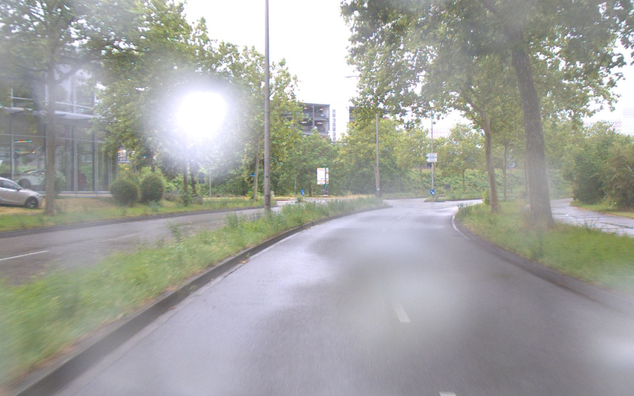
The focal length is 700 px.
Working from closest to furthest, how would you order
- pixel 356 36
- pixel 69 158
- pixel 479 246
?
pixel 479 246 → pixel 356 36 → pixel 69 158

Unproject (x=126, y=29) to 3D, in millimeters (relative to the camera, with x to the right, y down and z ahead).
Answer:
(-7009, -5900, 25773)

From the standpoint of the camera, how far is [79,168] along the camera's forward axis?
47913mm

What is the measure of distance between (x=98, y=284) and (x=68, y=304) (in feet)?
6.00

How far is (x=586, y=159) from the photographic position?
4791 centimetres

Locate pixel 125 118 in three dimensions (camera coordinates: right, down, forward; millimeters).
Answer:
(-10527, -4167, 38492)

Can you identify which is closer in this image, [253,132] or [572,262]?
[572,262]

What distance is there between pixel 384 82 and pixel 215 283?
2539 centimetres

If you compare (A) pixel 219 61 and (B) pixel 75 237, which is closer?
(B) pixel 75 237

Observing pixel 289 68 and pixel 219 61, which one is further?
pixel 289 68

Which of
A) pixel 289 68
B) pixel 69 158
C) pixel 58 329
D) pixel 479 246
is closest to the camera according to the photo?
pixel 58 329

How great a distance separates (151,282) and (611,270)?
7.52m

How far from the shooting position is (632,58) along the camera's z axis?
1823 cm

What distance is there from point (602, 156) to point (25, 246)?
1571 inches

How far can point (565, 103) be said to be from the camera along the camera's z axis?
107 feet

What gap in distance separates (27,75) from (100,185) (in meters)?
23.5

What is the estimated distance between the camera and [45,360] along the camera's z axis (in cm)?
536

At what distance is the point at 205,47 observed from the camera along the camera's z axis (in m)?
43.4

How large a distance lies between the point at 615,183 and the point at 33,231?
3167 centimetres

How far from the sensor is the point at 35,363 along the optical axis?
5246 millimetres

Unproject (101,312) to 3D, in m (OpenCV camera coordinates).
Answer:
(-2.19, 1.11, 7.17)

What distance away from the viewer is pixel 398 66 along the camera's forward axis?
3516cm

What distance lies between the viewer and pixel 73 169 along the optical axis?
47827 millimetres
